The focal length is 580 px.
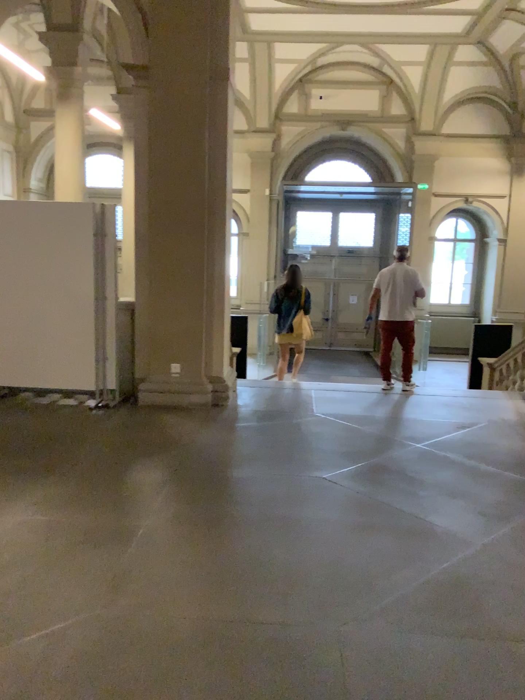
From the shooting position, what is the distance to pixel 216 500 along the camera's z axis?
357cm

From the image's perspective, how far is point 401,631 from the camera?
2.38 meters

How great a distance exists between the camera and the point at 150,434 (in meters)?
4.80

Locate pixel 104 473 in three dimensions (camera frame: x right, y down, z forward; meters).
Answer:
(-1.08, 0.85, 3.93)

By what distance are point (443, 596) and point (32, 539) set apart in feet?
6.75

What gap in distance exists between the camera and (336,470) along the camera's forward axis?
13.6ft

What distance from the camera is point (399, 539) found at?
124 inches

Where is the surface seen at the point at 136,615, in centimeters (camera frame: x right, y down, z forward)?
(-53, 112, 243)

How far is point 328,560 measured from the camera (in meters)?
2.90

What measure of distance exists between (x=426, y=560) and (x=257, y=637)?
1.06 m

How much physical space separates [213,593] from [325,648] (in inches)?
22.9

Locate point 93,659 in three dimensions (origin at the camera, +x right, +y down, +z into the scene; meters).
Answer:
(-0.63, 1.15, 2.16)

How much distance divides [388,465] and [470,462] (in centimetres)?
63

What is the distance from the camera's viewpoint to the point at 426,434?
4988 millimetres

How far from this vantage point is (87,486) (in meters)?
3.70

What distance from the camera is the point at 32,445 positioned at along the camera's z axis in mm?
4363
